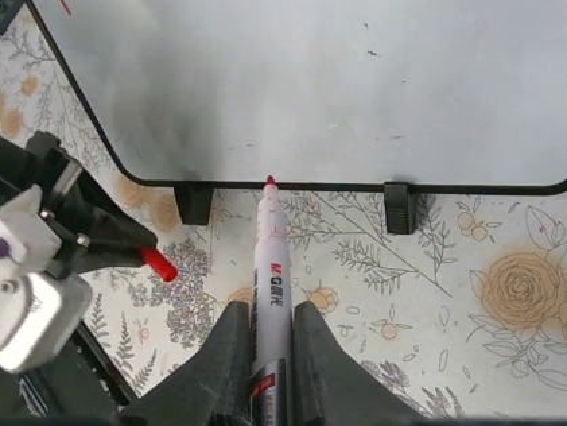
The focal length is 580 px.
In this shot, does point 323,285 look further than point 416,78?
Yes

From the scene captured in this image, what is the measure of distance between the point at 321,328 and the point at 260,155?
0.240m

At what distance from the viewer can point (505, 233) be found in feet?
1.042

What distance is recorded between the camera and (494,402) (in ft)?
1.004

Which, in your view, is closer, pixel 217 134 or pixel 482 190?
pixel 482 190

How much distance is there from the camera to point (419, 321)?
0.332 metres

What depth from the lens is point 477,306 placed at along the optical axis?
0.318 m

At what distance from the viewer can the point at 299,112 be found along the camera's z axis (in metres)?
0.319

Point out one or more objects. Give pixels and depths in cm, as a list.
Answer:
- board (346,59): 28.6 cm
- white marker (271,282): 14.6 cm

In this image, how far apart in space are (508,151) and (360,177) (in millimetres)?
81

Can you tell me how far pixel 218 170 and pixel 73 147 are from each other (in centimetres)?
18.8

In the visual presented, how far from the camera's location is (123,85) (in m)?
0.365

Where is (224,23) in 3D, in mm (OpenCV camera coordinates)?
(-30, -97, 303)

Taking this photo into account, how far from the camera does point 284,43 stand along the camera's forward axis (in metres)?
0.295

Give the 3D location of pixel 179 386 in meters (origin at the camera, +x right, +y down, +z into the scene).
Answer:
(-0.016, 0.026, 0.088)

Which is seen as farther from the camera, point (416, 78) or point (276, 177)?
point (276, 177)

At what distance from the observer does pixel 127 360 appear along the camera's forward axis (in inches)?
17.10

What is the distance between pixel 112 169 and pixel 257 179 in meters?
0.164
